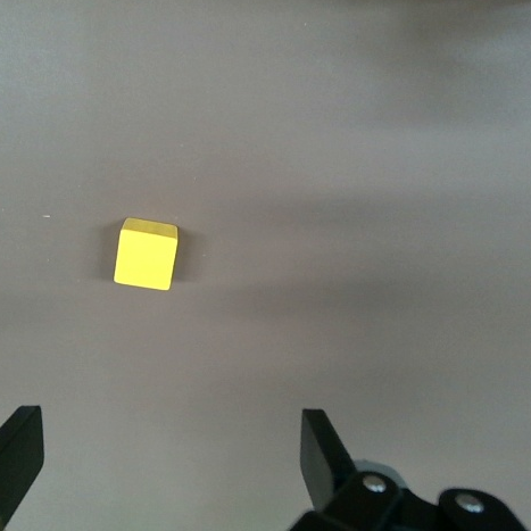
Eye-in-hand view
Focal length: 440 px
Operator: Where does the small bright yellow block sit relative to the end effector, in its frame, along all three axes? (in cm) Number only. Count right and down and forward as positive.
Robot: -3.5, -4.8, 21.8
